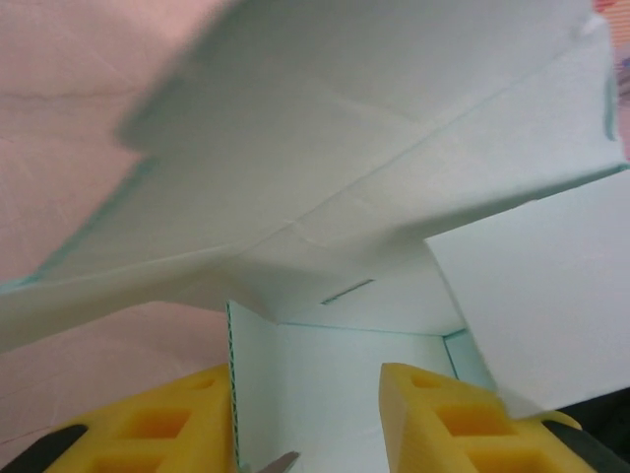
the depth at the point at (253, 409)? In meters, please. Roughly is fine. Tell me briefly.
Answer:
Along the camera's viewing axis, the point at (253, 409) is 0.09m out.
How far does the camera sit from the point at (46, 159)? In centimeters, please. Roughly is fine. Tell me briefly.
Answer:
The camera sees the point at (46, 159) at a depth of 13cm.
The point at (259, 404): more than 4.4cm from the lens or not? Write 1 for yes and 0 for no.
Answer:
1
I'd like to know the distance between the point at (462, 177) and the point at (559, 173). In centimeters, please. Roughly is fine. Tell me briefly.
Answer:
The straight-line distance between the point at (462, 177) and the point at (559, 173) is 2cm.
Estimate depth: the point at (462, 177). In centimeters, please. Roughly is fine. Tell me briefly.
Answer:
The point at (462, 177) lies at roughly 7cm from the camera.
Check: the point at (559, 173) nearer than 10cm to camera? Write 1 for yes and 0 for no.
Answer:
1
